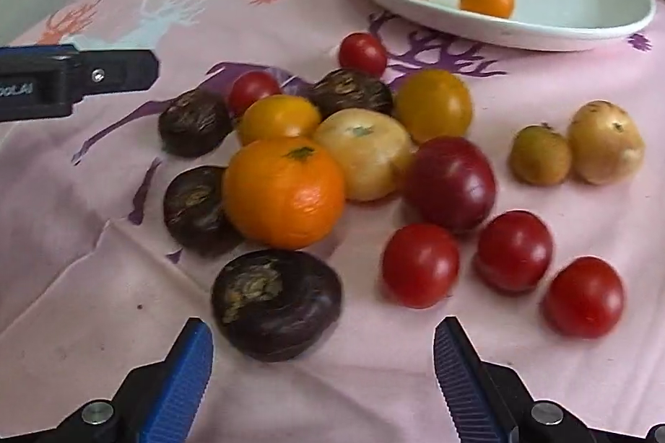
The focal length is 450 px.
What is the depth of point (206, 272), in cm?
18.2
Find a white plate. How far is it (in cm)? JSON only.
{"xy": [557, 12], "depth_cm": 28.0}
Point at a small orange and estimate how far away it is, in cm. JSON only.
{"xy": [284, 188], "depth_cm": 15.1}
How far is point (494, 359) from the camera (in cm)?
14.4
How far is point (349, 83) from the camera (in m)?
0.22
